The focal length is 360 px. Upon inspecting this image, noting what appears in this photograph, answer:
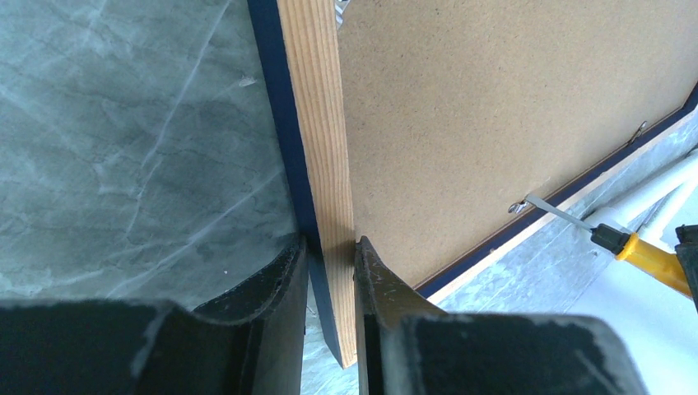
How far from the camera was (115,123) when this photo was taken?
0.090 metres

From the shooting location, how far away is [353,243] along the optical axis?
145 mm

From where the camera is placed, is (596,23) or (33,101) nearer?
(33,101)

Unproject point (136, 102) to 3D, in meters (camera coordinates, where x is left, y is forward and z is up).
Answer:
(0.054, 0.090, 0.025)

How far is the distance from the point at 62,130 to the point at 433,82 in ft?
0.382

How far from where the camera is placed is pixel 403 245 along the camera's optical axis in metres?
0.183

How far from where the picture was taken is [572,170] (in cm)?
26.6

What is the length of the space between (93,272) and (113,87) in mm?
58

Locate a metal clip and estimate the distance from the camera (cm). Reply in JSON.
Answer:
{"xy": [518, 206], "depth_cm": 24.1}

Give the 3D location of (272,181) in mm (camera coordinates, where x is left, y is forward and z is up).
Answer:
(27, 127, 7)

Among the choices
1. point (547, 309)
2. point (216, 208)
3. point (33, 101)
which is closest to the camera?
point (33, 101)

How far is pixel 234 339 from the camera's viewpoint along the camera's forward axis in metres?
0.046

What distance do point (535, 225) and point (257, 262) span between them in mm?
211

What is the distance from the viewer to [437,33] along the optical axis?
0.407 ft

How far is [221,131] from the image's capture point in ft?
0.351

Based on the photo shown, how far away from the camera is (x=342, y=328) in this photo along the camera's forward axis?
0.573 ft

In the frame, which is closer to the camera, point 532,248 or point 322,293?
point 322,293

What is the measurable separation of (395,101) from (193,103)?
2.70 inches
